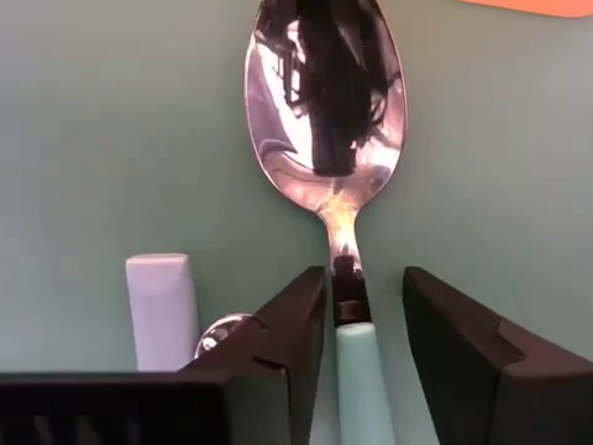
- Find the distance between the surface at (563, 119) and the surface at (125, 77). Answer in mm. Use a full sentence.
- The surface at (125, 77) lies at a distance from the surface at (563, 119) of about 109 millimeters.
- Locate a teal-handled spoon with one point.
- (326, 92)
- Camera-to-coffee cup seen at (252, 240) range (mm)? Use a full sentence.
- No coffee cup in view, so I can't say.
